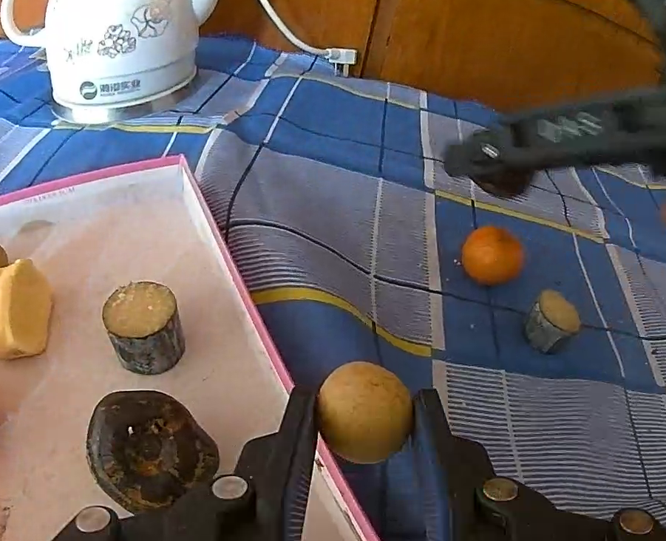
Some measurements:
pixel x=216, y=415 rearward offset from pixel x=435, y=502	4.4 inches
direct distance pixel x=254, y=66–pixel x=435, y=502	19.7 inches
estimated depth of pixel x=424, y=329	9.8 inches
measured depth of pixel x=197, y=253	9.8 inches
